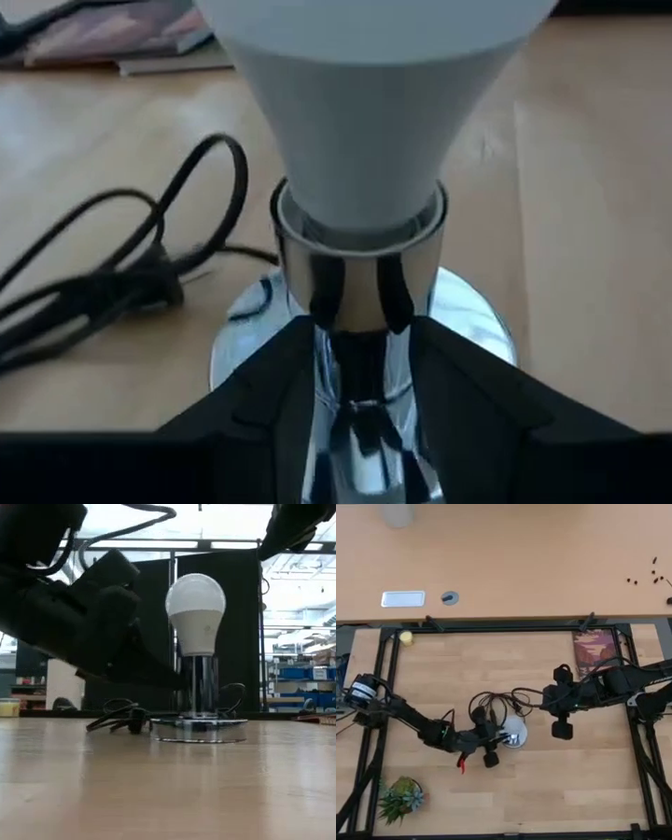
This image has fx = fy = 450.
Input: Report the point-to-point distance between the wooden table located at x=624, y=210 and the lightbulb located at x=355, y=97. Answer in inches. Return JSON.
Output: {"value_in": 8.2}
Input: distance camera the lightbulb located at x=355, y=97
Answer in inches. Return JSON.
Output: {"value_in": 2.3}
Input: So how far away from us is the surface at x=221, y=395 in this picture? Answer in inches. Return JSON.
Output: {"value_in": 2.6}
